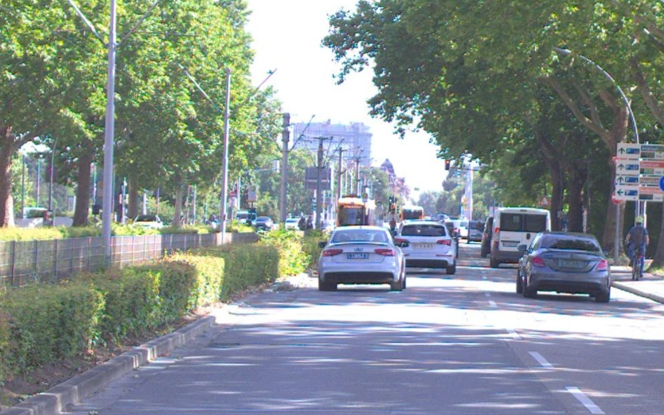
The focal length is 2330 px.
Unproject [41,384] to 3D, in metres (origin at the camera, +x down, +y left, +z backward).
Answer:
(1.41, 2.32, -18.75)

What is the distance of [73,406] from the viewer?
17.8 meters

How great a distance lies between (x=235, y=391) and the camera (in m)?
21.2

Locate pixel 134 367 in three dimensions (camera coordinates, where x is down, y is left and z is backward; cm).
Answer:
(153, 190, -2256)

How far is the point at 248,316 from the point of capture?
36.4 meters

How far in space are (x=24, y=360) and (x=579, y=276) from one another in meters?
31.0

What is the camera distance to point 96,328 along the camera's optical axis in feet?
69.9

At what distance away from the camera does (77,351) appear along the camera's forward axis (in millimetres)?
20738

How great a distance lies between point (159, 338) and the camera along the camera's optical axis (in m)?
26.8

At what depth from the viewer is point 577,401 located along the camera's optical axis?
2052 centimetres

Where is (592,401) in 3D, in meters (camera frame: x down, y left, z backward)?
(1.70, -2.29, -20.46)

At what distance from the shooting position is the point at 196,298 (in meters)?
30.6

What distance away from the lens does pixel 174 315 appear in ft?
92.0
